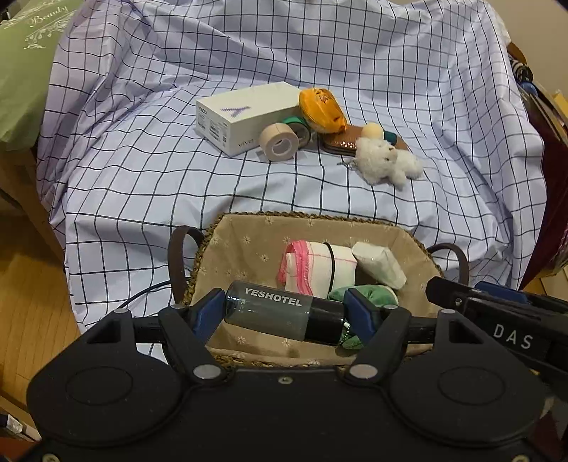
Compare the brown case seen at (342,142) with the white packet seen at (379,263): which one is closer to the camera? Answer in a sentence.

Between the brown case seen at (342,142) and the white packet seen at (379,263), the one closer to the camera is the white packet.

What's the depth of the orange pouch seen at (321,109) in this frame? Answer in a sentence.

The camera sees the orange pouch seen at (321,109) at a depth of 32.5 cm.

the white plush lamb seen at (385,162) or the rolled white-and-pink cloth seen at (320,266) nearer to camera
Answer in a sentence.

Of the white plush lamb seen at (385,162) and the rolled white-and-pink cloth seen at (320,266), the shallower in depth is the rolled white-and-pink cloth.

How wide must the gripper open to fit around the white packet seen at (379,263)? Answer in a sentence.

The real width of the white packet seen at (379,263) is roughly 3.5 cm.

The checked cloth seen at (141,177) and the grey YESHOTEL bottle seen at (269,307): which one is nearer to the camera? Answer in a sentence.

For the checked cloth seen at (141,177) versus the grey YESHOTEL bottle seen at (269,307), closer to the camera is the grey YESHOTEL bottle.

